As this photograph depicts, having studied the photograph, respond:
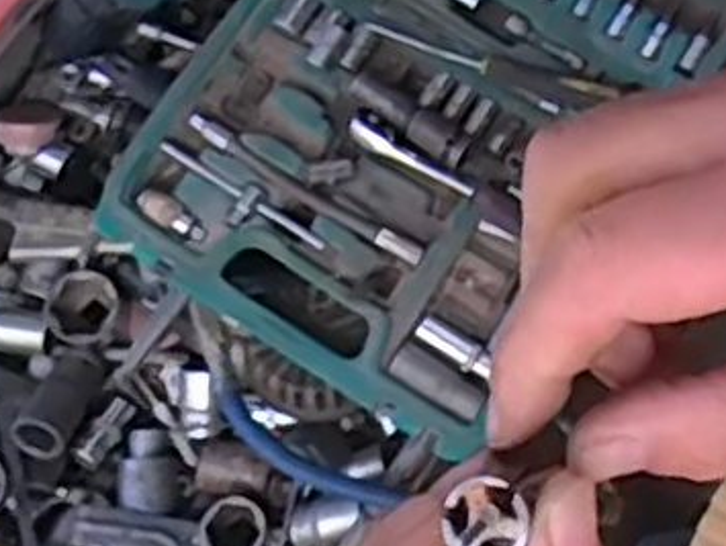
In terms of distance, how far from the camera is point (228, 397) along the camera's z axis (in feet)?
2.234

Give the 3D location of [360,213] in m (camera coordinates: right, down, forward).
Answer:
(-0.001, -0.033, 0.689)

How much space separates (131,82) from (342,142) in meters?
0.135

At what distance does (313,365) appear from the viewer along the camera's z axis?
66.5 cm

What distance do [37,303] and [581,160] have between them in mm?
572

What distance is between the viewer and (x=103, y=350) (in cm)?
74.0

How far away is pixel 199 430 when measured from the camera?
2.398 ft

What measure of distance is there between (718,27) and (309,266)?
10.11 inches

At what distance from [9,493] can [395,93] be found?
0.986 feet

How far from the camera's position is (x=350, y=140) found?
2.268 feet

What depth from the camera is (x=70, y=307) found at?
73.7 centimetres

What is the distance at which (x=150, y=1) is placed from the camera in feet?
2.330

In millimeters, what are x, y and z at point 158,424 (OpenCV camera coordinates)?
(-116, 85, 743)

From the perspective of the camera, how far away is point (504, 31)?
0.693 metres

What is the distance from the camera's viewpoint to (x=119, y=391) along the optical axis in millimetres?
729

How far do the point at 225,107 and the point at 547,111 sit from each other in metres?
0.180

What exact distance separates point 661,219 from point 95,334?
0.571 meters

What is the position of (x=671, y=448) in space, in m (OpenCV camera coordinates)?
(0.056, 0.032, 0.229)
